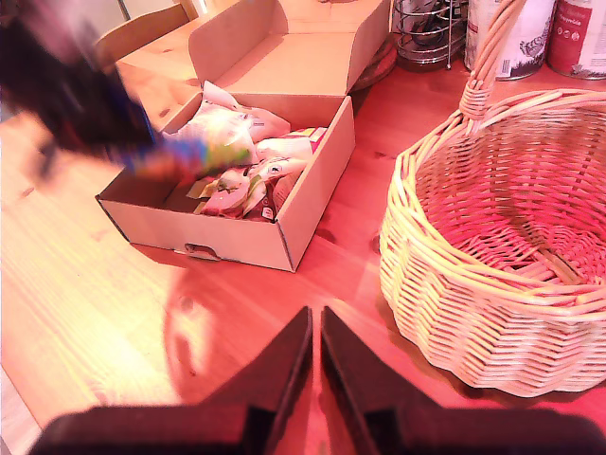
Input: What's the depth of the box seen at (237, 231) in this frame?
[A] 8.1 centimeters [B] 36.2 centimeters [C] 76.8 centimeters [D] 17.1 centimeters
Output: B
Input: Estimate the camera's range to the spot at (159, 294).
[A] 25.3 centimeters [B] 40.3 centimeters [C] 15.8 centimeters
Output: B
Input: Of the spot at (441, 174) and the spot at (217, 301), which is a longer way from the camera?
[A] the spot at (217, 301) [B] the spot at (441, 174)
Output: A
Input: What depth would a depth sensor at the camera report for the spot at (23, 400)?
[A] 20.5 centimeters [B] 35.0 centimeters
Output: B
Input: Let me know the depth of the spot at (312, 230).
[A] 11.8 centimeters [B] 41.5 centimeters [C] 22.2 centimeters [D] 77.8 centimeters
Output: B
Input: camera to the spot at (369, 257) distance pls
[A] 65.3 centimeters [B] 39.2 centimeters
Output: B
